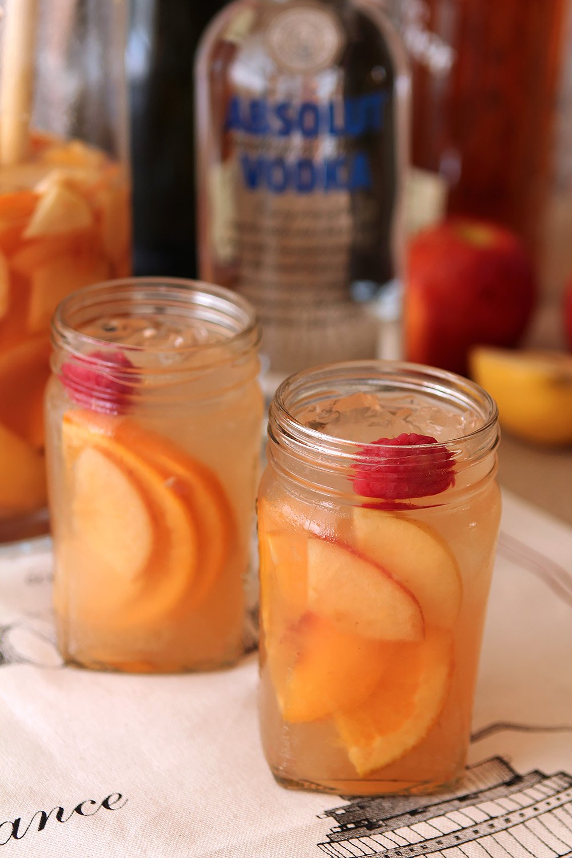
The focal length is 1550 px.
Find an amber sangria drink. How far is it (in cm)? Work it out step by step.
Position in the image: (374, 574)
Edge pixels: (361, 794), (388, 365)
Size in pixels = √((388 - 361)² + (794 - 365)²) = 430 px
Physical size ≈ 12.3 cm
Depth = focal length × physical size / size in pixels = 1550 × 12.3 / 430 = 44.3 cm
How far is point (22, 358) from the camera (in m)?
0.544
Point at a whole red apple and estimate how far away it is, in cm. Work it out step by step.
Position in the image: (465, 292)
Edge pixels: (429, 364), (496, 225)
Size in pixels = √((496 - 429)² + (364 - 225)²) = 154 px
Physical size ≈ 7.3 cm
Depth = focal length × physical size / size in pixels = 1550 × 7.3 / 154 = 73.5 cm
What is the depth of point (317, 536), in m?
0.435
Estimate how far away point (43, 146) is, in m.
0.568
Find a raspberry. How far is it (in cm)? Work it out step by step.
Position in the image: (403, 468)
Edge pixels: (355, 473), (453, 463)
Size in pixels = √((453 - 355)² + (473 - 463)²) = 99 px
Physical size ≈ 2.7 cm
Depth = focal length × physical size / size in pixels = 1550 × 2.7 / 99 = 42.3 cm
